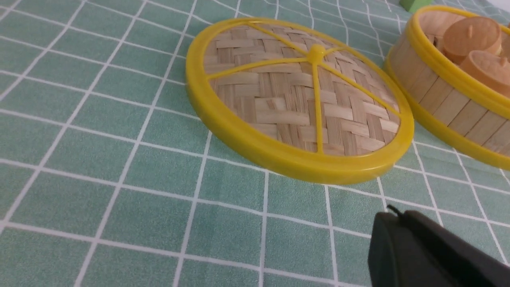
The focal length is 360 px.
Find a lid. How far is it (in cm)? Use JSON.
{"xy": [299, 103], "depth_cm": 29.4}
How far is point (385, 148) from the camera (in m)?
0.298
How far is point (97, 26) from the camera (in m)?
0.339
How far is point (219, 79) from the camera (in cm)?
29.9
